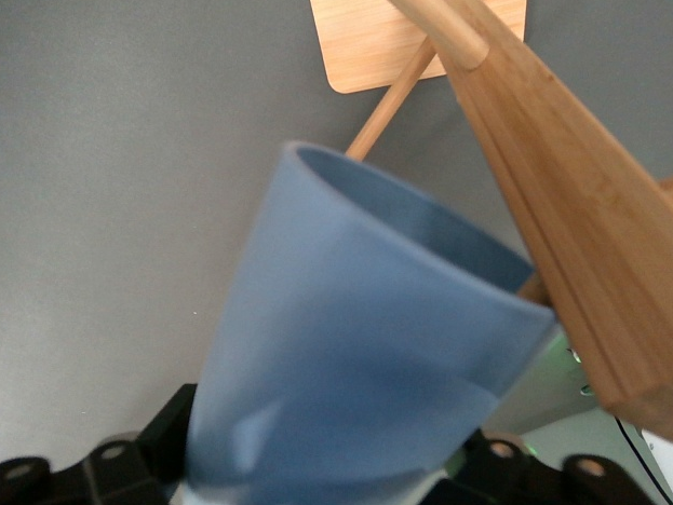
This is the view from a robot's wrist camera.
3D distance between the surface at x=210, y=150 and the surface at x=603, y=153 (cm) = 38.0
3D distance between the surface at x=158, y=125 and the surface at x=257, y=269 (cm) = 35.3
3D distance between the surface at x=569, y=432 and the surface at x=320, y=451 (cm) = 83.3
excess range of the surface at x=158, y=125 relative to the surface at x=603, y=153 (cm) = 30.9
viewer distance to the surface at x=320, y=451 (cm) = 9.9
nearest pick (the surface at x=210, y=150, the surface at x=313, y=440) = surface at x=313, y=440
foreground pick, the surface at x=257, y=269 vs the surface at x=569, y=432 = surface at x=257, y=269
